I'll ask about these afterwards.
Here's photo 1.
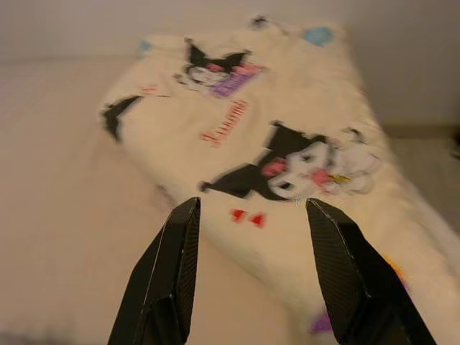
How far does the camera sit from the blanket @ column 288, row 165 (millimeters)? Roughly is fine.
Approximately 474 mm.
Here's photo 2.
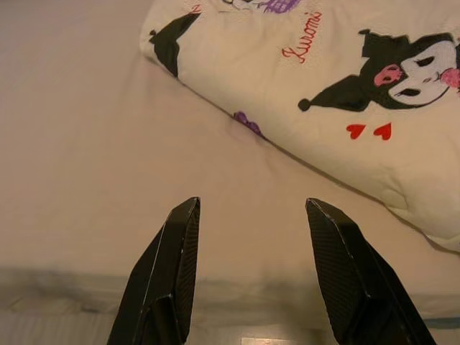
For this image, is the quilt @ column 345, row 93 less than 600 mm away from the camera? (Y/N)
Y.
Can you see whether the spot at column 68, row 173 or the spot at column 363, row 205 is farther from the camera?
The spot at column 68, row 173.
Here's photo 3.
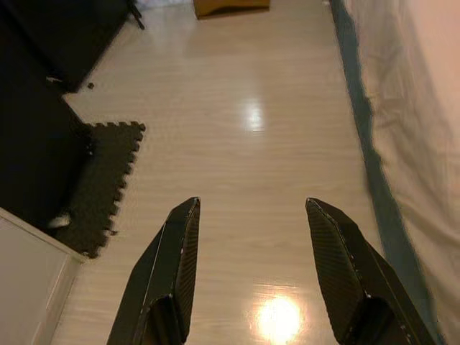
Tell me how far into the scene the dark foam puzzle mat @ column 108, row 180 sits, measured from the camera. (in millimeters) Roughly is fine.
Approximately 1065 mm.
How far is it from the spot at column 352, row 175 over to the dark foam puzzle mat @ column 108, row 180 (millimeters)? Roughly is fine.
Approximately 834 mm.
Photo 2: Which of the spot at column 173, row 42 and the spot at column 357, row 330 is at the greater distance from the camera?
The spot at column 173, row 42.
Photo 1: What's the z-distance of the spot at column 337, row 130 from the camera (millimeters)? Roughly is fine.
Approximately 493 mm.
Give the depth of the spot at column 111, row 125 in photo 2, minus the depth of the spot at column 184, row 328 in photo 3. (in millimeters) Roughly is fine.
475 mm.
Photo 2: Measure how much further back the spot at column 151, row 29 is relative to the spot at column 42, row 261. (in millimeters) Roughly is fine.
Approximately 200 mm.
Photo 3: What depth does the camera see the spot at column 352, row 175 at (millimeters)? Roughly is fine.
Approximately 919 mm.
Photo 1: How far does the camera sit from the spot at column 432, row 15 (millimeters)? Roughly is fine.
Approximately 867 mm.
